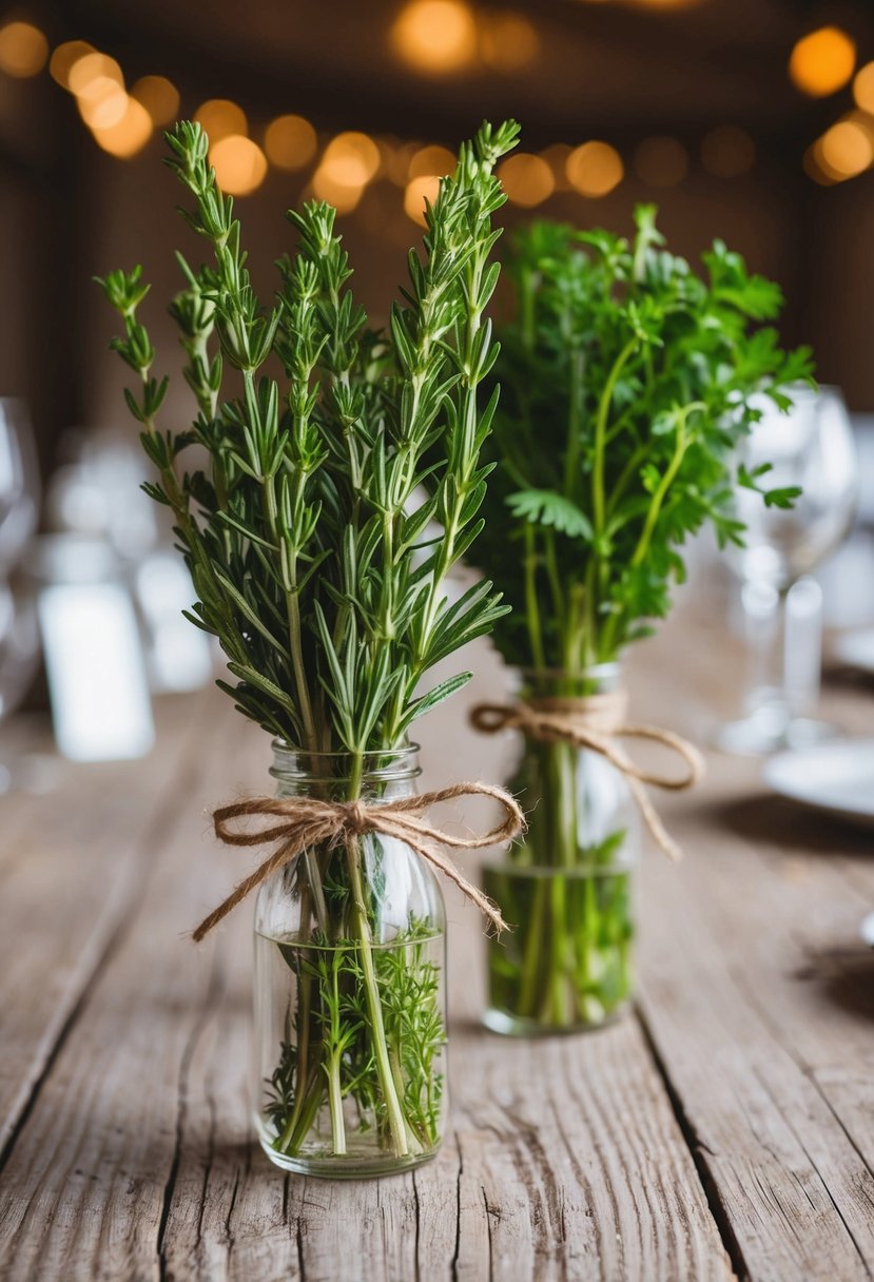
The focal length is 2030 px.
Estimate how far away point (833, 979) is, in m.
0.79
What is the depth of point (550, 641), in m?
0.74
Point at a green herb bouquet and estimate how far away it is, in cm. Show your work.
Location: (338, 629)
Edge pixels: (323, 207), (354, 1168)
Span in the image = √((354 − 323)² + (1168 − 207)²) = 961 px
True span ≈ 28.4 cm
Depth = focal length × true span / span in the image = 2030 × 28.4 / 961 = 60.0 cm
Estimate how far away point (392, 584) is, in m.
0.59
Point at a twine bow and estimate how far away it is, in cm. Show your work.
Location: (355, 824)
Edge pixels: (219, 840), (524, 827)
Span in the image = √((524 − 219)² + (840 − 827)²) = 305 px
True span ≈ 9.0 cm
Depth = focal length × true span / span in the image = 2030 × 9.0 / 305 = 59.9 cm
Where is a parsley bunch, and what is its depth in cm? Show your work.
Location: (620, 428)
Edge pixels: (555, 666), (655, 213)
Span in the image = √((655 − 555)² + (666 − 213)²) = 464 px
True span ≈ 16.2 cm
Depth = focal length × true span / span in the image = 2030 × 16.2 / 464 = 70.9 cm
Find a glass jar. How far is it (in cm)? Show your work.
Location: (351, 985)
Edge pixels: (351, 754), (351, 1173)
Span in the image = 1173 − 754 = 419 px
True span ≈ 12.5 cm
Depth = focal length × true span / span in the image = 2030 × 12.5 / 419 = 60.6 cm
